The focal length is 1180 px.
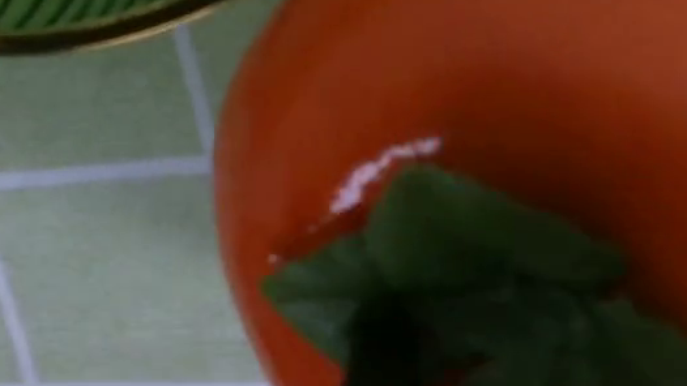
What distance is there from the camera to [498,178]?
10.5 centimetres

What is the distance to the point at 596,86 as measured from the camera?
0.100 metres

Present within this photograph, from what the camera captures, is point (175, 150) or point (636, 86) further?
point (175, 150)

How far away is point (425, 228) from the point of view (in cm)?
10.5

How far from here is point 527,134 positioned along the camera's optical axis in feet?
0.338

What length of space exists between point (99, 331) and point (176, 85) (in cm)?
4.9

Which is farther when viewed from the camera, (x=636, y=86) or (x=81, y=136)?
(x=81, y=136)

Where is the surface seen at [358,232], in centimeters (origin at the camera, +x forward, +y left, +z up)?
(11.0, -0.1, -0.4)

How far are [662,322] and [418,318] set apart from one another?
0.021 meters

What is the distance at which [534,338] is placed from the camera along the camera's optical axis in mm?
104

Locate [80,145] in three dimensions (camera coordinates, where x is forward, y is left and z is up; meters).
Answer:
(0.186, 0.042, 0.008)

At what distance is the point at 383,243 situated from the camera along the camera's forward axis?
0.107 metres

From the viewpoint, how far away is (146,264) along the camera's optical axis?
7.51 inches

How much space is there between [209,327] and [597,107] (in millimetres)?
105

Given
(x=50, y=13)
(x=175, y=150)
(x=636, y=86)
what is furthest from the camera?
(x=175, y=150)

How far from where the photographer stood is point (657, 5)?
98 mm

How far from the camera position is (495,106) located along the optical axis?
0.339 ft

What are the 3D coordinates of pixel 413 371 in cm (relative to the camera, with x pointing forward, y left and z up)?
(10.2, -0.6, -1.5)

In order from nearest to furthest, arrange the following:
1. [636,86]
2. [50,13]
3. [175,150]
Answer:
[636,86] → [50,13] → [175,150]

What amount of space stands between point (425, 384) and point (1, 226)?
11.5cm

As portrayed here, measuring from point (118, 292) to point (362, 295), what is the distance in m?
0.092

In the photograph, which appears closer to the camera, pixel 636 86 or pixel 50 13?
pixel 636 86
